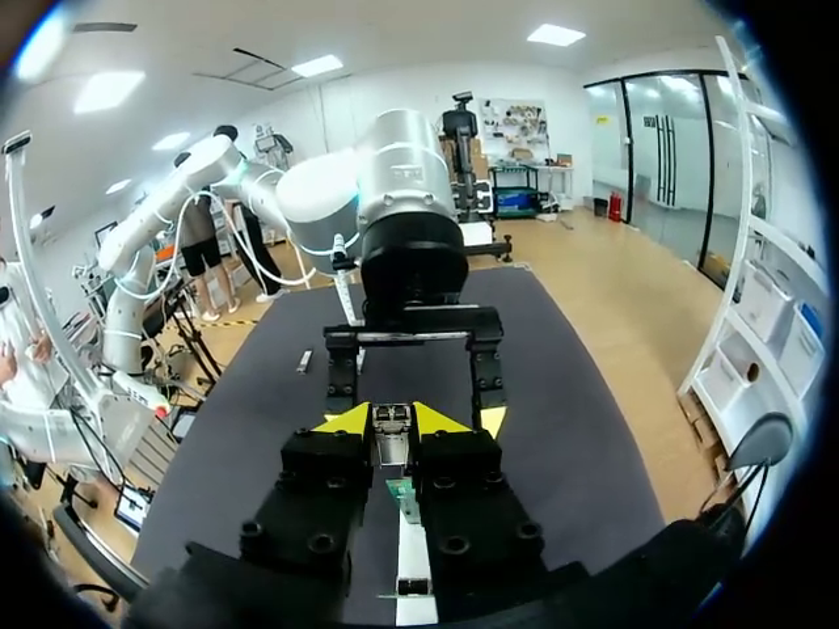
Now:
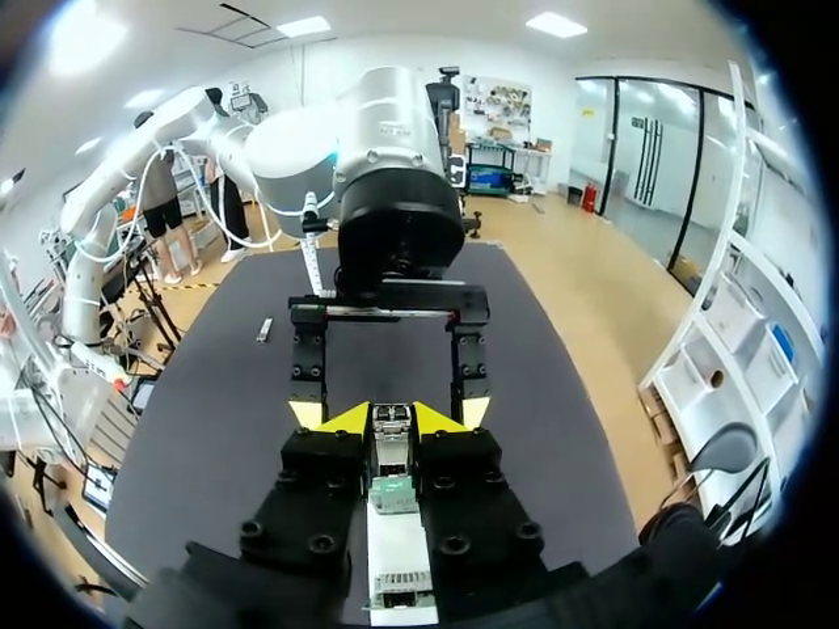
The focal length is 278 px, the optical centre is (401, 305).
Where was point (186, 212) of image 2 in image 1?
[224, 252]
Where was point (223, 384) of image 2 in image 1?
[264, 409]
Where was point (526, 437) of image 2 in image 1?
[553, 447]
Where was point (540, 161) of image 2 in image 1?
[563, 177]
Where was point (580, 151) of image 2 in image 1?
[600, 160]
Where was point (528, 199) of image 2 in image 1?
[557, 217]
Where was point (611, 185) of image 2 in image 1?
[634, 190]
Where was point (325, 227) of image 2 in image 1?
[353, 265]
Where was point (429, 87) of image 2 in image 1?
[445, 115]
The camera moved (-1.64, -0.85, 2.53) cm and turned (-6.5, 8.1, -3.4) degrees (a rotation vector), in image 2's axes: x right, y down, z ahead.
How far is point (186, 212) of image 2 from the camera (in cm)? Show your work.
Same point in image 1: (224, 252)
Lens distortion: too large to triangulate
Estimated depth ≈ 332.3 cm
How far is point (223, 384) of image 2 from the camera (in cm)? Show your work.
Same point in image 1: (264, 409)
Lens distortion: too large to triangulate
Estimated depth ≈ 33.8 cm
